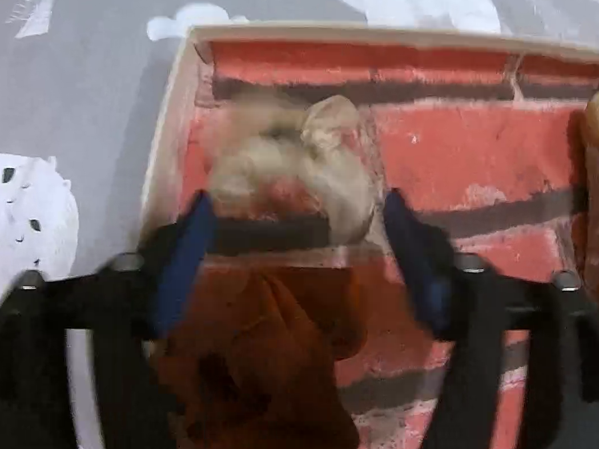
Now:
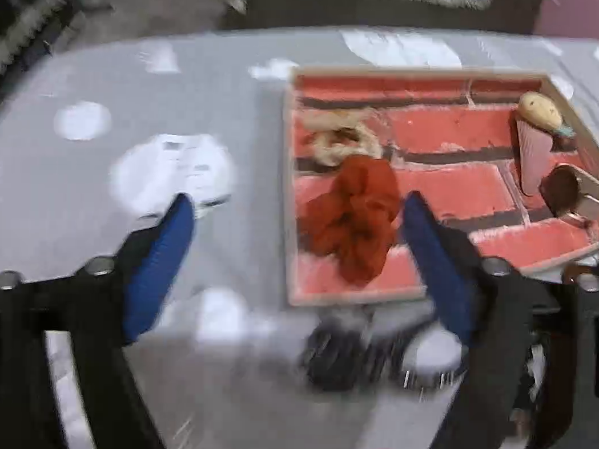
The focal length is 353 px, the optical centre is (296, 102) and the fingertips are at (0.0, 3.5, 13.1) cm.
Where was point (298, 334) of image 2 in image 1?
out of view
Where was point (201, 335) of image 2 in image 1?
out of view
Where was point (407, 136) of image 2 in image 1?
[409, 167]
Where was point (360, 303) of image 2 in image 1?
out of view
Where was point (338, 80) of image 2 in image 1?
[288, 46]
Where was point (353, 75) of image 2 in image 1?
[315, 38]
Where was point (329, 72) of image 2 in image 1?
[267, 29]
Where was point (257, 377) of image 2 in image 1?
out of view
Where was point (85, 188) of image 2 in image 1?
out of view
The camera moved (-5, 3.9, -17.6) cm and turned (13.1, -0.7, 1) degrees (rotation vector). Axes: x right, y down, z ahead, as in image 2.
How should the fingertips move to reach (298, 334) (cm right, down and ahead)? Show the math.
Same point in image 1: out of view, so can't triangulate
Estimated depth ≈ 19.4 cm
Right of the camera ≈ 0.2 cm
Down from the camera ≈ 15.2 cm
From the fingertips = (right, down, depth) - fingertips = (0.2, 15.2, 19.4) - (0.0, 3.5, 13.1) = (0.2, 11.7, 6.3) cm
If I closed now, would that point be between the fingertips? no
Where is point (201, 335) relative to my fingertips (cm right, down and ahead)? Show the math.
Same point in image 1: out of view, so can't triangulate
Estimated depth ≈ 18.9 cm
Right of the camera ≈ -6.2 cm
Down from the camera ≈ 15.4 cm
From the fingertips = (right, down, depth) - fingertips = (-6.2, 15.4, 18.9) - (0.0, 3.5, 13.1) = (-6.2, 11.9, 5.8) cm
If I closed now, would that point be between the fingertips? no
